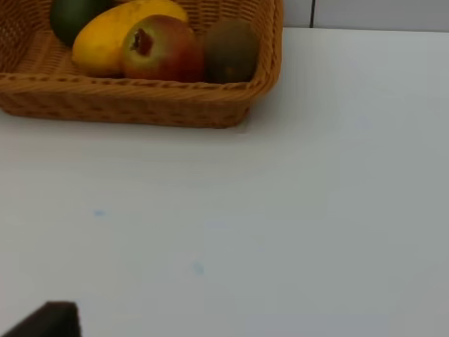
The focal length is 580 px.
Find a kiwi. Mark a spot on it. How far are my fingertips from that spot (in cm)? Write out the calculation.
Where the fingertips would meet: pixel (287, 327), depth ≈ 12.0 cm
Kiwi: pixel (230, 42), depth ≈ 55.3 cm
Ahead = object depth - fingertip depth = 55.3 - 12.0 = 43.3 cm
Right of the fingertips ≈ -3.7 cm
Down from the fingertips ≈ -16.0 cm
Straight-line distance = sqrt(ahead^2 + right^2 + down^2) = sqrt(43.3^2 + (-3.7)^2 + (-16.0)^2) = 46.3 cm
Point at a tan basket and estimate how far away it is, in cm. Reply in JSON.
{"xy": [12, 59], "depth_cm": 60.5}
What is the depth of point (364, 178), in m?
0.518
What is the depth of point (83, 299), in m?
0.428
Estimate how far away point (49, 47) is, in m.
0.636
